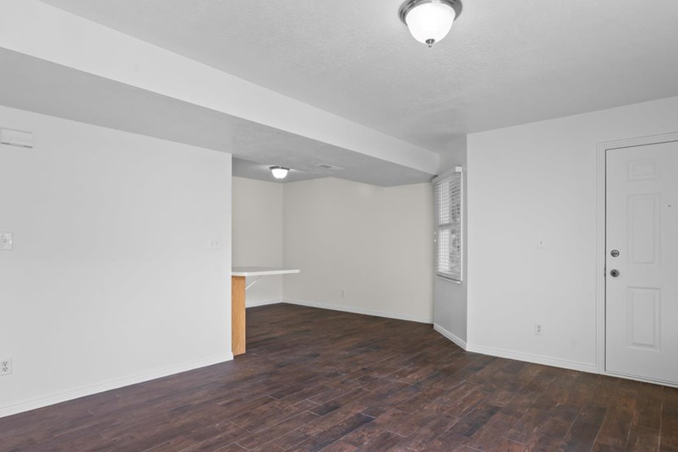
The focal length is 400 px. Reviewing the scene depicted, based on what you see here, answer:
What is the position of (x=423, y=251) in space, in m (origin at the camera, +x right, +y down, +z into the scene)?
(1.34, 0.41, 6.28)

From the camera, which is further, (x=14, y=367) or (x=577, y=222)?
(x=577, y=222)

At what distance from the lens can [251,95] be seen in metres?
3.19

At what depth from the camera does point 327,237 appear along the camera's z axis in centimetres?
768

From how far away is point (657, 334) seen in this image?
11.2 ft

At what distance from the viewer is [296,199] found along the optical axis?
826cm

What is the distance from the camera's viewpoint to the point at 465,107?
3.71 metres

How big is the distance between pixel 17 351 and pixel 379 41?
3379 millimetres

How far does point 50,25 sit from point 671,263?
478 cm

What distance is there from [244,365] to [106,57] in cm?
300

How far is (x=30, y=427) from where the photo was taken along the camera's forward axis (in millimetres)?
2790

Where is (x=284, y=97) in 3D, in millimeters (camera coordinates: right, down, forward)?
(-447, -1068, 3453)

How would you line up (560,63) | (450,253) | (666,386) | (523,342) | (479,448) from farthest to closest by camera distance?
(450,253) → (523,342) → (666,386) → (560,63) → (479,448)

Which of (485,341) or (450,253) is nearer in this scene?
(485,341)

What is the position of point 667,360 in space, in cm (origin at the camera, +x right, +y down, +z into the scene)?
(291, 119, 336)

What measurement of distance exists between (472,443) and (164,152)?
3.57m

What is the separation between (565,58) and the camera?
2718 mm

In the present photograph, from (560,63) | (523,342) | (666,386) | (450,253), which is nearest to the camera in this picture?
(560,63)

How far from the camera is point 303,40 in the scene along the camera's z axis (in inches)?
101

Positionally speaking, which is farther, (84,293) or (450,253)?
(450,253)

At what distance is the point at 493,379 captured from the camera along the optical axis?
11.7ft

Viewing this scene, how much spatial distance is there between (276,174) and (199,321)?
2.85m

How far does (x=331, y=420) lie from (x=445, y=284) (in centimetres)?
309
